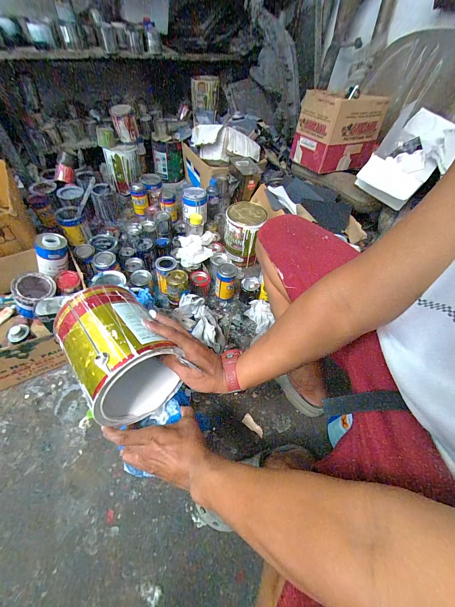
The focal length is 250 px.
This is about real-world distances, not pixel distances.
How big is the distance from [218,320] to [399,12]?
152.3 cm

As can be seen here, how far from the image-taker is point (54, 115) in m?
1.174

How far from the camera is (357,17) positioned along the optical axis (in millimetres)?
1212

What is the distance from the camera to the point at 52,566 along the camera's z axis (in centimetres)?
50.1

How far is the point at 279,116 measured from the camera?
4.634ft

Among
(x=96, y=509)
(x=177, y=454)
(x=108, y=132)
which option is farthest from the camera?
(x=108, y=132)

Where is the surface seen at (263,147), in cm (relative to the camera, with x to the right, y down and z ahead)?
(18.0, -78.7, 126.9)

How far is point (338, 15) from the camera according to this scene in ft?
3.802

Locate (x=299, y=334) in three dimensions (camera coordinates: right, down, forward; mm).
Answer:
(103, 44, 358)

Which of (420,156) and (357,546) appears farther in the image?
(420,156)

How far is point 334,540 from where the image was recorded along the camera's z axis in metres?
0.196

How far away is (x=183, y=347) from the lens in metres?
0.418

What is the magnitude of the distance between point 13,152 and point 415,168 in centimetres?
164.6

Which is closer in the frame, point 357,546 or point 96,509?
point 357,546

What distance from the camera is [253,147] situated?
3.969 feet

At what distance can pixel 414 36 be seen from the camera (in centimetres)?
110.1

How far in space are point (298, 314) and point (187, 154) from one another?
125.0cm

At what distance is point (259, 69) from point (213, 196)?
94.6 cm

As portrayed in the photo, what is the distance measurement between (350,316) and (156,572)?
632 millimetres

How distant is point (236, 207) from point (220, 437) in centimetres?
79.2

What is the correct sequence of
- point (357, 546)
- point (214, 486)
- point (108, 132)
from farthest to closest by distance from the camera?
point (108, 132), point (214, 486), point (357, 546)

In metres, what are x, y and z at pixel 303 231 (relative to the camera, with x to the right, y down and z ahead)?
(0.149, -0.143, 0.496)
